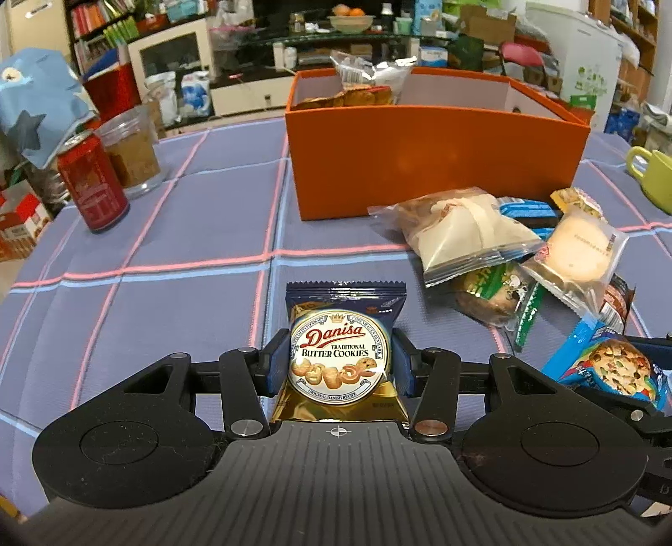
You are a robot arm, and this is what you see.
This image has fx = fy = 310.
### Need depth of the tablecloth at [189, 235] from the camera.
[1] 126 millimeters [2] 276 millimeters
[2] 276 millimeters

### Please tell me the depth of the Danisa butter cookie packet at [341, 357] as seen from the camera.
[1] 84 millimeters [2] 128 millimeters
[2] 128 millimeters

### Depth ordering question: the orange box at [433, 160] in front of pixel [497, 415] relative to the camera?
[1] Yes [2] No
[2] No

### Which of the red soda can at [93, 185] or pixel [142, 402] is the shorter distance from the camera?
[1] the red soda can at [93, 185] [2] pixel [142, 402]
[2] pixel [142, 402]

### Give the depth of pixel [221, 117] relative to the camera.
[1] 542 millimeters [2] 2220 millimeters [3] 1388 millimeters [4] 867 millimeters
[3] 1388 millimeters

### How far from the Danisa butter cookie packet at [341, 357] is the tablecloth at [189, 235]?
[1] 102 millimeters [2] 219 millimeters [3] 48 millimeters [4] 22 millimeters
[2] 219 millimeters

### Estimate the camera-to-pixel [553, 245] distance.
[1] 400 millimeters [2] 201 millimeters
[2] 201 millimeters

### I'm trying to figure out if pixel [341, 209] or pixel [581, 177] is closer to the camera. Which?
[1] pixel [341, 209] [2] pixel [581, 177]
[1] pixel [341, 209]

